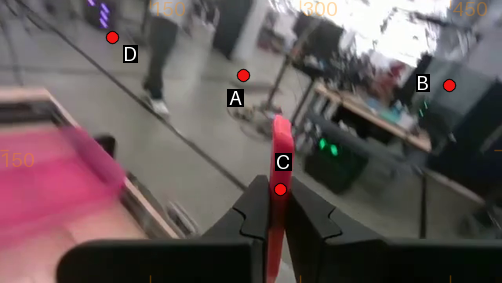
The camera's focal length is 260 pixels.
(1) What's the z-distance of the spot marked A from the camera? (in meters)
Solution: About 5.54 m.
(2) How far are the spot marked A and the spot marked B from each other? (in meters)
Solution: About 3.61 m.
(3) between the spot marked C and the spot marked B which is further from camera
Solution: The spot marked B.
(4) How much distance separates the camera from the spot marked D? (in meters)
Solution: About 4.62 m.
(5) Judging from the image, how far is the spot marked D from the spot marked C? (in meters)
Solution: About 5.53 m.
